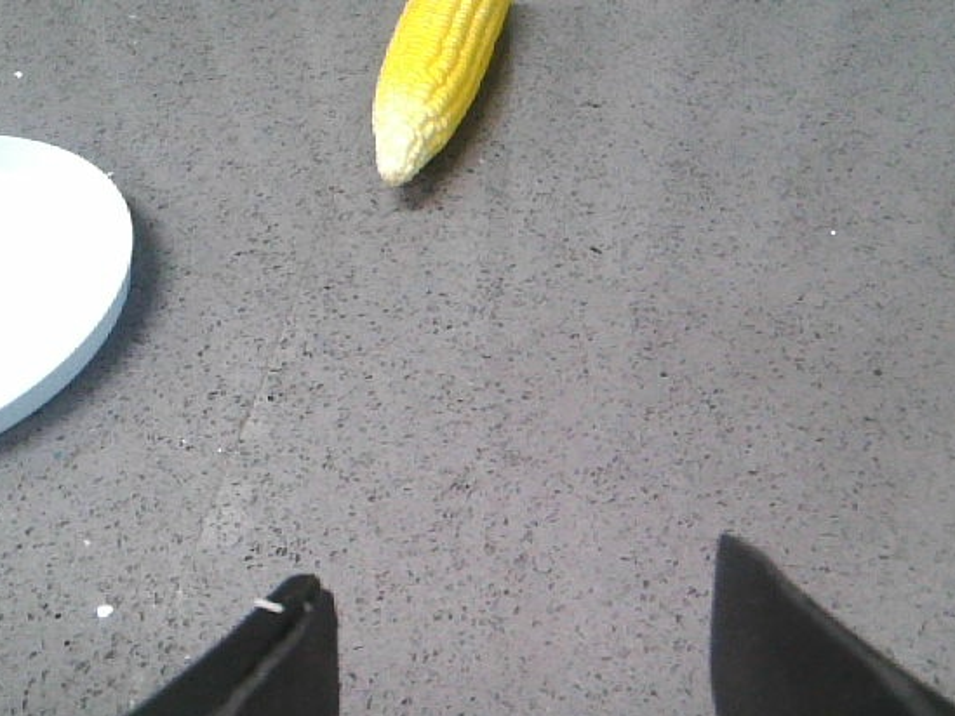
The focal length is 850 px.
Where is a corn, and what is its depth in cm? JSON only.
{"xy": [442, 42], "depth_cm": 40.2}
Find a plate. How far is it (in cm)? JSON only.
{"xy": [44, 216], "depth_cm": 38.0}
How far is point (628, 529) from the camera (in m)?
0.290
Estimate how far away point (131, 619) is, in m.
0.271
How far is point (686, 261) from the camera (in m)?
0.371
